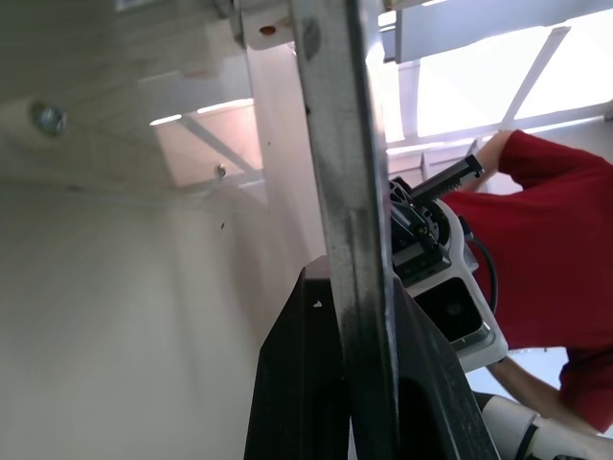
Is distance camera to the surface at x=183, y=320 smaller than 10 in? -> yes
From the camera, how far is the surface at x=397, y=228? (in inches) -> 8.4 in
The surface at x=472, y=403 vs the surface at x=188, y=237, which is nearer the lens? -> the surface at x=472, y=403
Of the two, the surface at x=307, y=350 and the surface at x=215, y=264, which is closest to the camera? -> the surface at x=307, y=350
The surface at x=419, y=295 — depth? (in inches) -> 8.4 in
